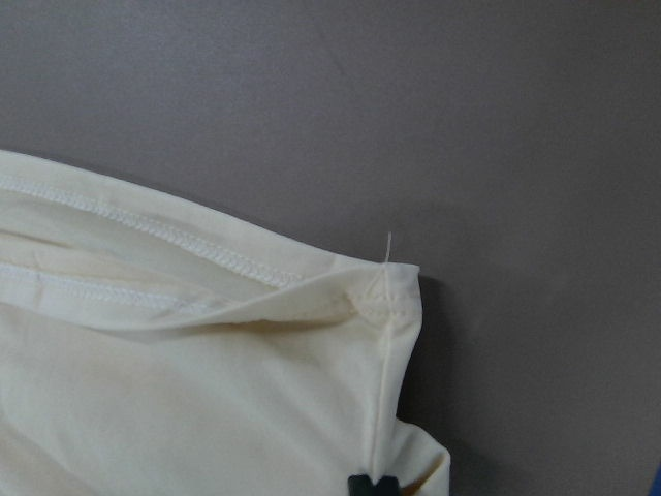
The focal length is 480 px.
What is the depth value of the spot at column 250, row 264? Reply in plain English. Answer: It's 201 mm away.
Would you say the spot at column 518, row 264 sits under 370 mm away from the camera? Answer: yep
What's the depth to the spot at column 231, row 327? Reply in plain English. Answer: It's roughly 200 mm from the lens.
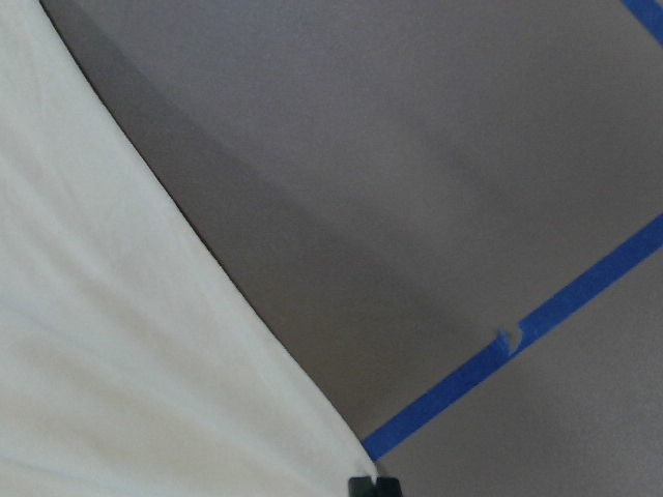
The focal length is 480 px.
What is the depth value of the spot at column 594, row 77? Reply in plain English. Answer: It's 198 mm away.
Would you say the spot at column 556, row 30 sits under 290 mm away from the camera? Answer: yep
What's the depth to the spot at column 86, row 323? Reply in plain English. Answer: It's roughly 215 mm from the lens.
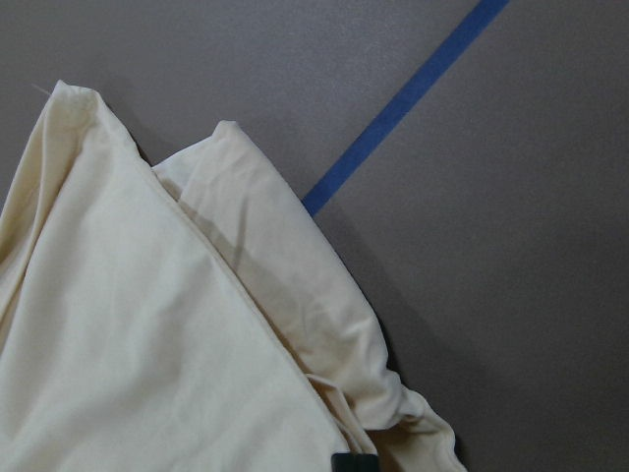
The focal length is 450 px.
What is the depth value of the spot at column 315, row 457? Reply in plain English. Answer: It's 180 mm away.
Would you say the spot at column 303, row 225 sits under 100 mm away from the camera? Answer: nope
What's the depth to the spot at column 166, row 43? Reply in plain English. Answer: It's roughly 258 mm from the lens.
